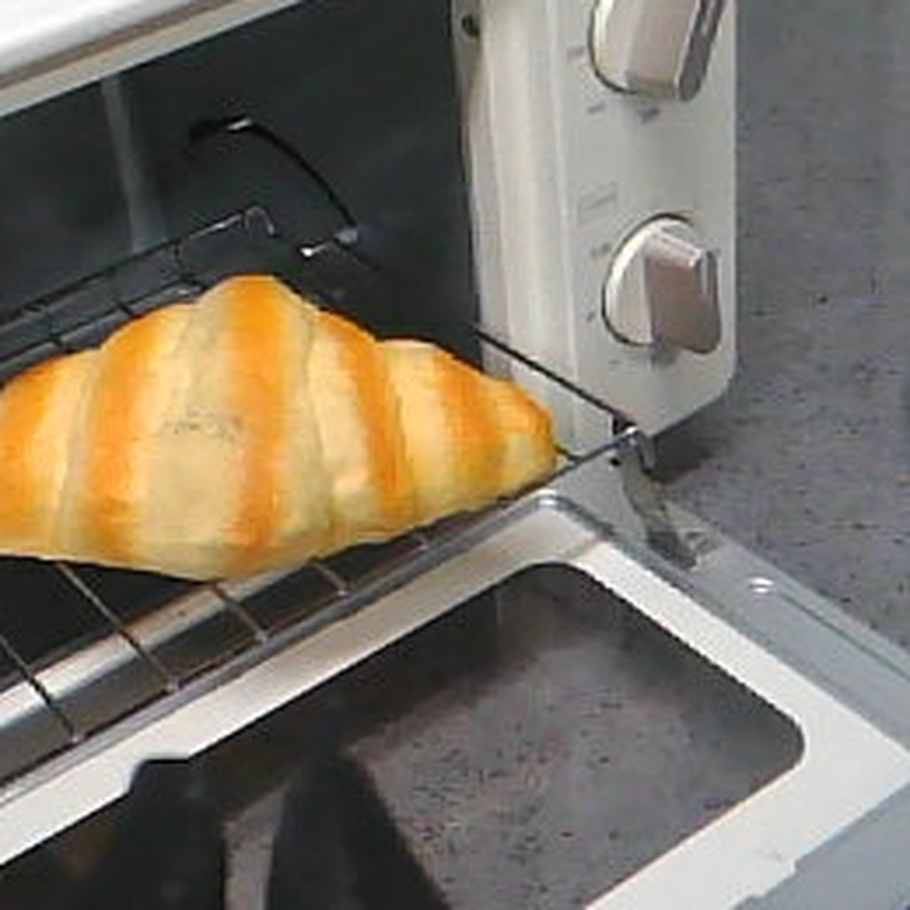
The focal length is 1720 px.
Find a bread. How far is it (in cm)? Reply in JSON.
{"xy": [215, 432], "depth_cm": 37.0}
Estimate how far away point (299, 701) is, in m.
0.45
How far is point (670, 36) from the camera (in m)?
0.41
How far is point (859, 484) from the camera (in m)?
0.50
